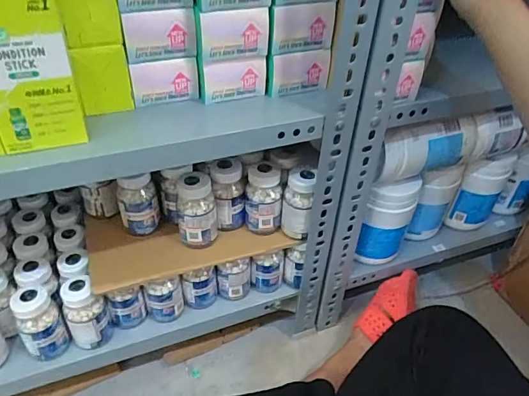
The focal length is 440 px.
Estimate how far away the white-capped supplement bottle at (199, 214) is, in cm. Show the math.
Endpoints: (193, 171), (199, 248)
Actual size ≈ 9.9 cm
Size in pixels = √((199 − 193)² + (248 − 171)²) = 77 px
Distance = focal length × actual size / size in pixels = 440 × 9.9 / 77 = 56.6 cm
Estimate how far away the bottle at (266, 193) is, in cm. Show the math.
Endpoints: (263, 161), (263, 234)
Actual size ≈ 9.8 cm
Size in pixels = 234 − 161 = 73 px
Distance = focal length × actual size / size in pixels = 440 × 9.8 / 73 = 59.1 cm
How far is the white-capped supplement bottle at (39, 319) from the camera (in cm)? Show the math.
Endpoints: (25, 287), (53, 359)
Actual size ≈ 9.6 cm
Size in pixels = √((53 − 25)² + (359 − 287)²) = 77 px
Distance = focal length × actual size / size in pixels = 440 × 9.6 / 77 = 54.9 cm
